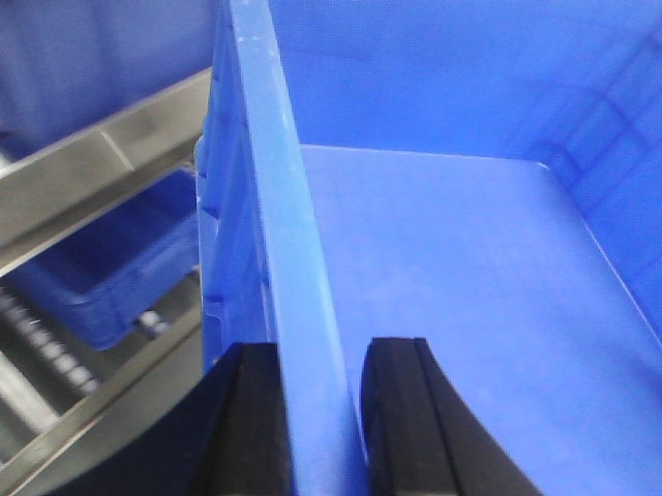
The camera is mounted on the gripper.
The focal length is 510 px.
Calculate the distance from the spot at <591, 173> to the blue bin at <465, 259>. In cm, please. about 13.8 centimeters
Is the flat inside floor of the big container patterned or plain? Plain and smooth
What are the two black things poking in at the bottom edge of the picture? They look like the black fingers of the gripper.
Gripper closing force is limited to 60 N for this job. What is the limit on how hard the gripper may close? 60 N
Compare the depth of the spot at <562, 347> and the spot at <247, 376>; which is closer to the camera? the spot at <247, 376>
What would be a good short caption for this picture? Gripper at the rim of an empty blue bin
